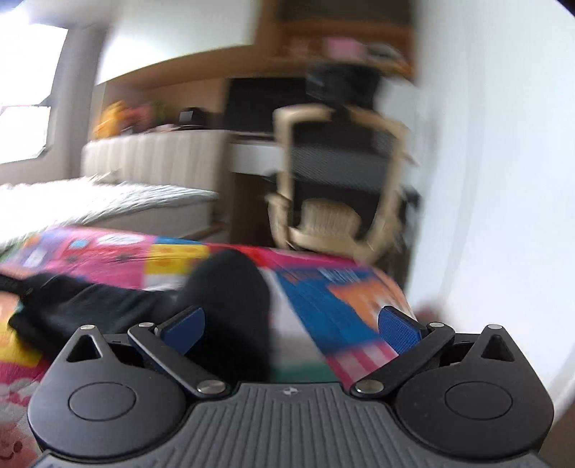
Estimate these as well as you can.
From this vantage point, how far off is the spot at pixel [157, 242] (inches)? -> ~16.8 inches
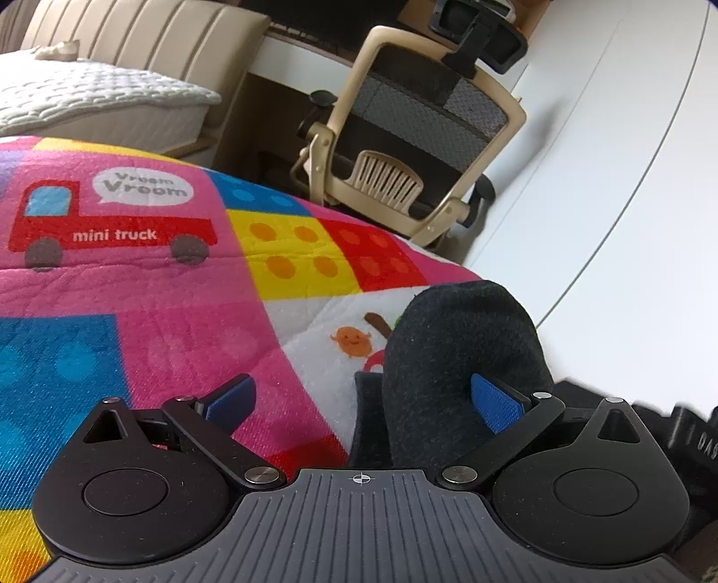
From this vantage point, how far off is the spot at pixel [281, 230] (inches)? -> ~10.9 inches
